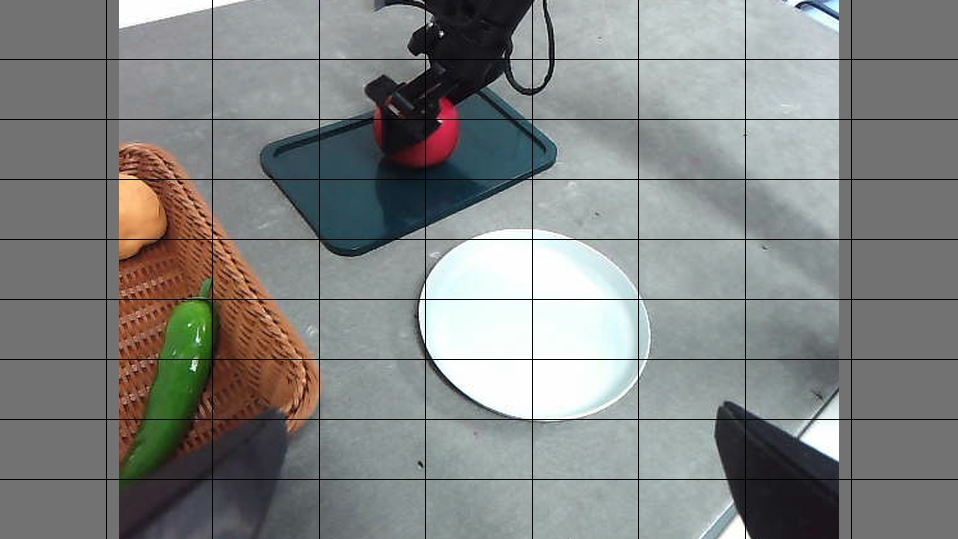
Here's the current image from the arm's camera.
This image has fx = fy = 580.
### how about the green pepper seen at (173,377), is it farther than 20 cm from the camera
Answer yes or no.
yes

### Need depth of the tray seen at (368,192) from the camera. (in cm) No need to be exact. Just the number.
55

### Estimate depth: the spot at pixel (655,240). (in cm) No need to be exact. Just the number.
56

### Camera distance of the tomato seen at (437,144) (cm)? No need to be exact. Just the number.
55

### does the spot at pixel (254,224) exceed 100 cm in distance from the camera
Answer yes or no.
no

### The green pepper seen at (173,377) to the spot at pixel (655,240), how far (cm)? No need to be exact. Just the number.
42

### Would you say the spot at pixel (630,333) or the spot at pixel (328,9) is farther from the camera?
spot at pixel (328,9)

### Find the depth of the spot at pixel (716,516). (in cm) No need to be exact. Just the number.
39

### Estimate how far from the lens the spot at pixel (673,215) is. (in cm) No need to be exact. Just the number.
58

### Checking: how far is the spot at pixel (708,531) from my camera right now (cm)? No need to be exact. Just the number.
38

